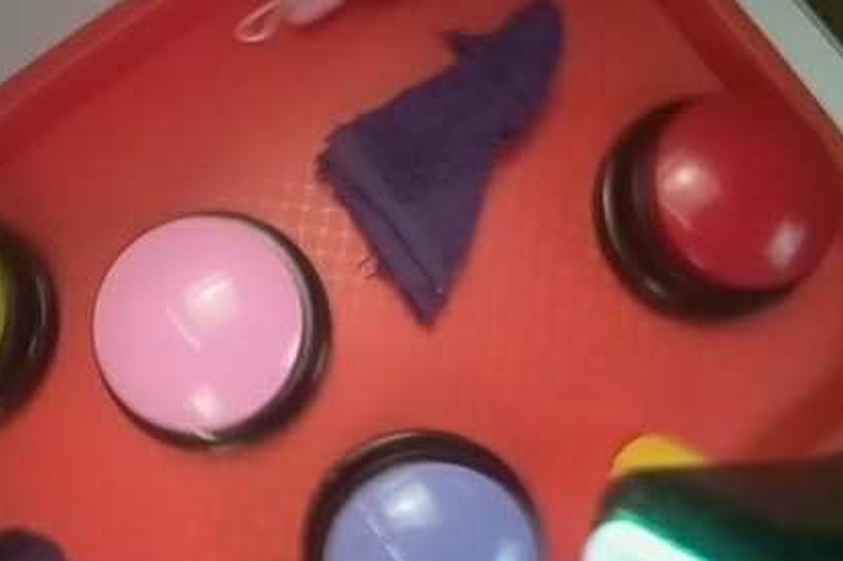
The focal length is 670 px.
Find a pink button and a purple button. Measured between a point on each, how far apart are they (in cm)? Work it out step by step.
Pink button: at (212, 314), depth ≈ 23.2 cm
Purple button: at (429, 553), depth ≈ 22.0 cm
Offset across the image ≈ 10.8 cm
Depth offset = 23.2 − 22.0 = 1.2 cm
Straight-line distance = √(offset across the image² + depth offset²) = √(10.8² + 1.2²) = 10.9 cm
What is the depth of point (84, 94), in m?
0.27
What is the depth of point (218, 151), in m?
0.27
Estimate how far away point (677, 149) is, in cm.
23.1
